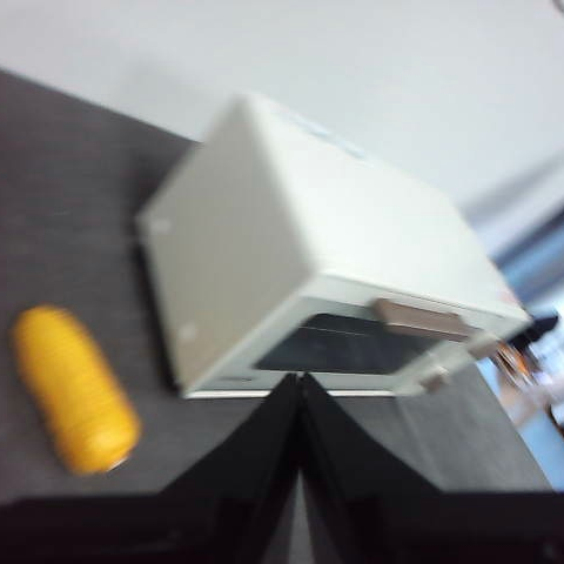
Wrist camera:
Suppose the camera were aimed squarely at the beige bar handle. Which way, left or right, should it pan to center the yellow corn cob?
left

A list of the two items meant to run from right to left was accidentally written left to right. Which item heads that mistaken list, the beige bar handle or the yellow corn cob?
the yellow corn cob

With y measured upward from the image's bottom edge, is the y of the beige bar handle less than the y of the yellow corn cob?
no

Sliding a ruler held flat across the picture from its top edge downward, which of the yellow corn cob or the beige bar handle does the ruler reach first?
the beige bar handle

